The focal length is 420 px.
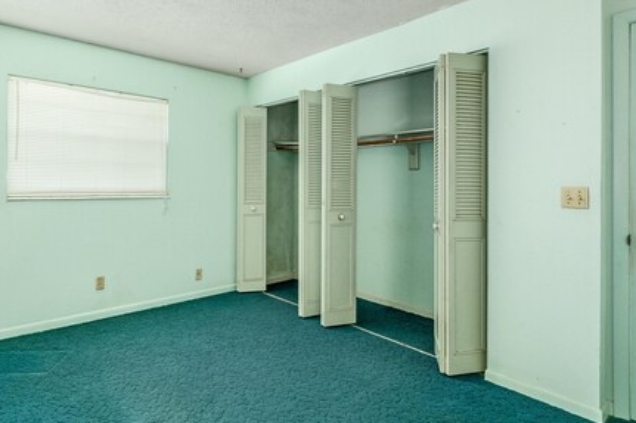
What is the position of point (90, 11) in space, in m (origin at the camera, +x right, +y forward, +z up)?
(-1.64, 2.75, 1.45)

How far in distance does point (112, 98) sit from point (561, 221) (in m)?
3.62

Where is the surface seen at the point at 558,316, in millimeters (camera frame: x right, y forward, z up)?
(1343, 2620, -582)

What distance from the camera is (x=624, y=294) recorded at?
256 cm

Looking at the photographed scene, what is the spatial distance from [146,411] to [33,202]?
2014mm

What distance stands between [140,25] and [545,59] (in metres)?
2.81

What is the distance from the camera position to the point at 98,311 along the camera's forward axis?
3.60 meters

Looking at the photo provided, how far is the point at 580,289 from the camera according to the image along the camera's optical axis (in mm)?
2538

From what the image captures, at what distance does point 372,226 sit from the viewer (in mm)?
4555

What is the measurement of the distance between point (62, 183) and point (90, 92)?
0.86 metres

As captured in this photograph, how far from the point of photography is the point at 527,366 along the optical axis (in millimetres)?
2753

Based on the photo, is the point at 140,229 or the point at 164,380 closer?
the point at 164,380

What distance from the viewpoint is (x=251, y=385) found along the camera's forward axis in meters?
2.63

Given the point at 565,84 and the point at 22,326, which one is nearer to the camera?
the point at 565,84

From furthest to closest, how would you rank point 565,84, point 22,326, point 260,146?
1. point 260,146
2. point 22,326
3. point 565,84

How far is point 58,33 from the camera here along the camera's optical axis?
3.15 metres

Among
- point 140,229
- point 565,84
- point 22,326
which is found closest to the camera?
point 565,84

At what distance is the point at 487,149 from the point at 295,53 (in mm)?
2028

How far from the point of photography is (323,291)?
3.62 meters

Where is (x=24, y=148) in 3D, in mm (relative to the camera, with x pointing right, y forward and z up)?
(-2385, 3099, 514)

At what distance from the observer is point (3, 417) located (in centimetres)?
211

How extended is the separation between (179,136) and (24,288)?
6.39ft
